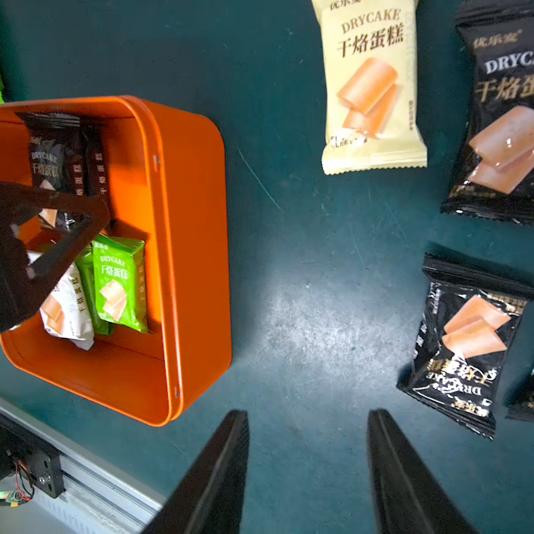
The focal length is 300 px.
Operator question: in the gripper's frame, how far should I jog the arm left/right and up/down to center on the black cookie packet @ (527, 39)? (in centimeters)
8.5 cm right, then 10.8 cm up

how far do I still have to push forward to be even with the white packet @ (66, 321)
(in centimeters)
About 13.9 cm

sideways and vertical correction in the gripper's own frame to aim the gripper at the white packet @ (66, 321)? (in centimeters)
19.7 cm left, then 6.5 cm down

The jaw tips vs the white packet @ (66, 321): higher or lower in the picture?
Lower

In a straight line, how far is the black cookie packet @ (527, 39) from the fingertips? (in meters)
About 0.159 m

